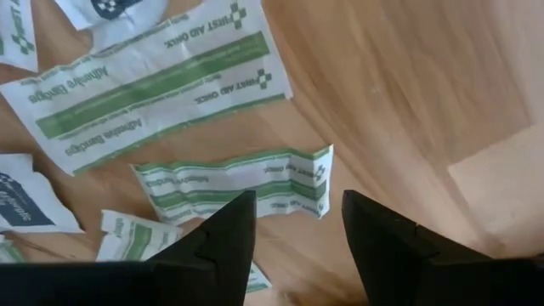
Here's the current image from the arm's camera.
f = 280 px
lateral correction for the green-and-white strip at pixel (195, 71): Left.
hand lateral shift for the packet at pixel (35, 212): Left by 126 mm.
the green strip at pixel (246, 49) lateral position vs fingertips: Left by 21 mm.
